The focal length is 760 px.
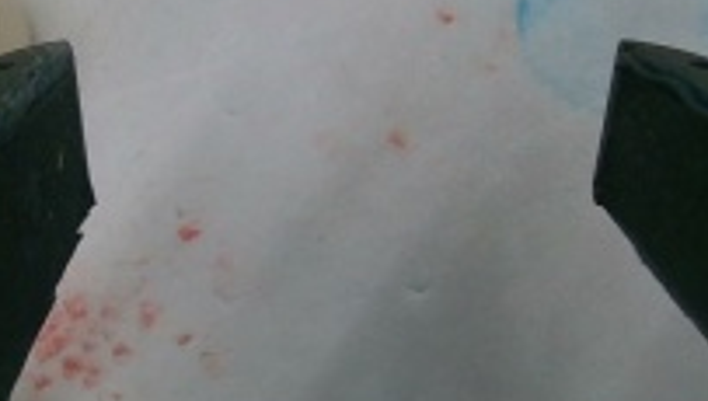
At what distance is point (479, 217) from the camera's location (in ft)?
0.46

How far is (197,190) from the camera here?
0.511 ft

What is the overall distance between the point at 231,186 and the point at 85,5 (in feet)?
0.22

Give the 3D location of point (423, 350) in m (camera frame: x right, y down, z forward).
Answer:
(0.012, 0.026, 0.135)

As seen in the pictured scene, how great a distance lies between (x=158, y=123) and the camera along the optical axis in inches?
6.45

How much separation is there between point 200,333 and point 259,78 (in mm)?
55

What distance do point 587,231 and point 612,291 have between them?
0.036 feet

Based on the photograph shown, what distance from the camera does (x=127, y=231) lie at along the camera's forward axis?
0.16 meters

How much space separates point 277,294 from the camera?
144 millimetres

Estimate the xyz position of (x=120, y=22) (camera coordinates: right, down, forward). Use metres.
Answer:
(-0.056, -0.043, 0.177)

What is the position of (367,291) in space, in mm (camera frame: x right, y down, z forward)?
(2, 16, 141)

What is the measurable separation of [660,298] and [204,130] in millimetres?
93

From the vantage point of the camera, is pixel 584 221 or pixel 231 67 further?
pixel 231 67

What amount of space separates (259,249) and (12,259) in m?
0.07

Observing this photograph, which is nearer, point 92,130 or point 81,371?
point 81,371

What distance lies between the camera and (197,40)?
0.17 m

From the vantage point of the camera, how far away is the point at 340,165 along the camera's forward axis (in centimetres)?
15.1

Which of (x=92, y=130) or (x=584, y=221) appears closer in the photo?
(x=584, y=221)

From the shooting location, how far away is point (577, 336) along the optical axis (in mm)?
131

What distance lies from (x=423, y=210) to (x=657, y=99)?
57 millimetres

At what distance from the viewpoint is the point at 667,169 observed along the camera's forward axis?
0.09 m
